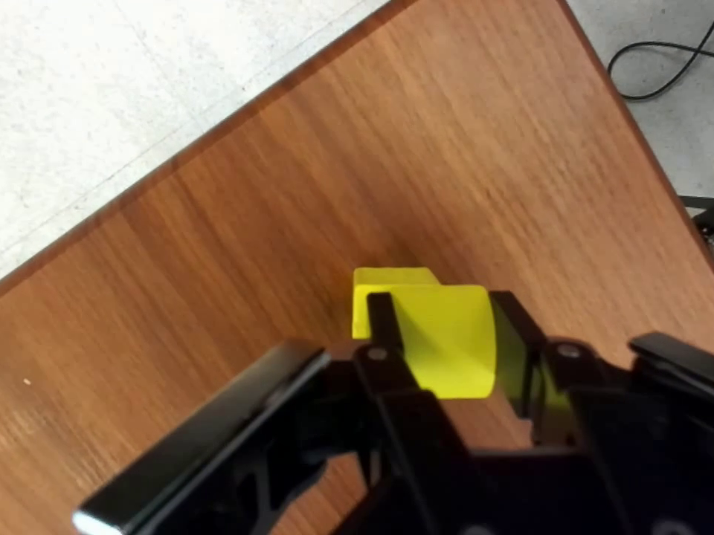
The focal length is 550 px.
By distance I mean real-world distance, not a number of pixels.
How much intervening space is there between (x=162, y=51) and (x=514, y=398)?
35.89 inches

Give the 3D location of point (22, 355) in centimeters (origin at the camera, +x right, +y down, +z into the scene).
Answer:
(-12.9, 3.4, 21.0)

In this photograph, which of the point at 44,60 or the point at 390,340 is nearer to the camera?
the point at 390,340

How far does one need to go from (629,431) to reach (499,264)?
113 millimetres

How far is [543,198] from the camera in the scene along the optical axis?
197 millimetres

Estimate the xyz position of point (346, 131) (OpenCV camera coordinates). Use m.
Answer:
(-0.004, -0.048, 0.194)

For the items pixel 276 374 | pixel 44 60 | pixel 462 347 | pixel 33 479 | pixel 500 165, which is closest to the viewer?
pixel 276 374

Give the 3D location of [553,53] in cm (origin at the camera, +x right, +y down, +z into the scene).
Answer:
(6.7, -7.4, 18.8)

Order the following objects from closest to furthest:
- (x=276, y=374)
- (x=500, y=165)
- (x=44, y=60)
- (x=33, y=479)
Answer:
(x=276, y=374), (x=500, y=165), (x=33, y=479), (x=44, y=60)

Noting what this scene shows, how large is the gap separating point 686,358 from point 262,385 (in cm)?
9.3

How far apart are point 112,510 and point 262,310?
0.127m

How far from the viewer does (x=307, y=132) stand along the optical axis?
0.194 m

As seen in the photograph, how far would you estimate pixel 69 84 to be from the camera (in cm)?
90.0

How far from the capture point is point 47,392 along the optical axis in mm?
213

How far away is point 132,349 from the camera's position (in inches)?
8.22

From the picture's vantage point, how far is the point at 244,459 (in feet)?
0.306

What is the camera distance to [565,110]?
191 millimetres

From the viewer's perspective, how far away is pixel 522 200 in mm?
197

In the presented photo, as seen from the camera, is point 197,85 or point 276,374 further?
point 197,85

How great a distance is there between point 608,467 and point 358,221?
0.132m

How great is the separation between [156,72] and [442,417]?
36.84 inches

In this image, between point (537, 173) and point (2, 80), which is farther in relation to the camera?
point (2, 80)

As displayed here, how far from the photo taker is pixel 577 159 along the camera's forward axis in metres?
0.194
